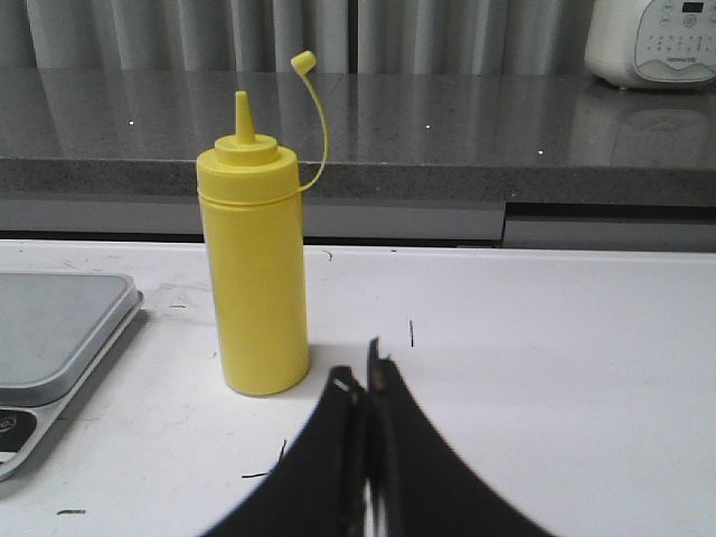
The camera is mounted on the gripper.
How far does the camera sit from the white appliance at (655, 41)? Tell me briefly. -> 859 mm.
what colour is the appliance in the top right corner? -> mostly white
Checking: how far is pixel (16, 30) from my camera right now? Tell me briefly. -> 1172 mm.
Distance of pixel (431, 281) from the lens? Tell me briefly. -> About 543 mm.
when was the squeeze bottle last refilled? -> Can't tell from a photo when it was last refilled.
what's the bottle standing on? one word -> table
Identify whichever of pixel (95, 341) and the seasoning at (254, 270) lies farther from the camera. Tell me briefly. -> Looks like pixel (95, 341).
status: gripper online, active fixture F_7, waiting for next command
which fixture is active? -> F_7
